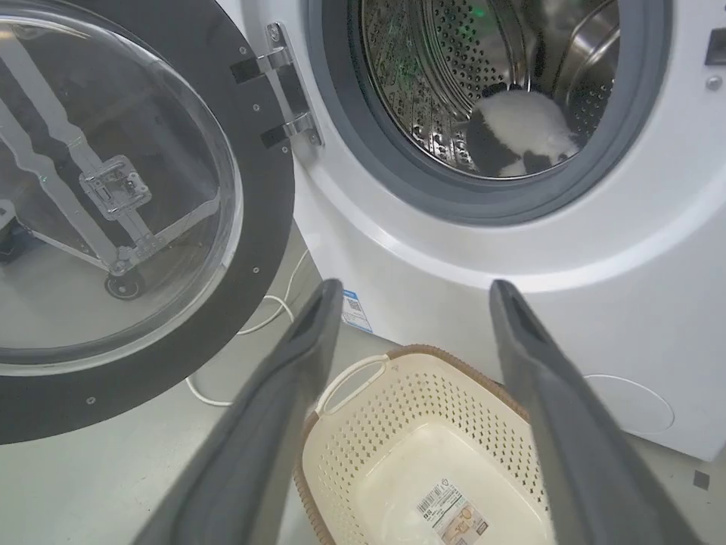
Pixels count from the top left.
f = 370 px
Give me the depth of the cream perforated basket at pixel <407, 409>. 0.551 metres
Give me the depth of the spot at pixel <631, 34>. 0.218 metres
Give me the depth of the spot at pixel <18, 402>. 0.347 metres
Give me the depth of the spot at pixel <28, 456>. 0.773 metres
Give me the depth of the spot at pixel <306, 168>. 0.527 metres
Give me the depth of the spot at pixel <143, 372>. 0.410 metres
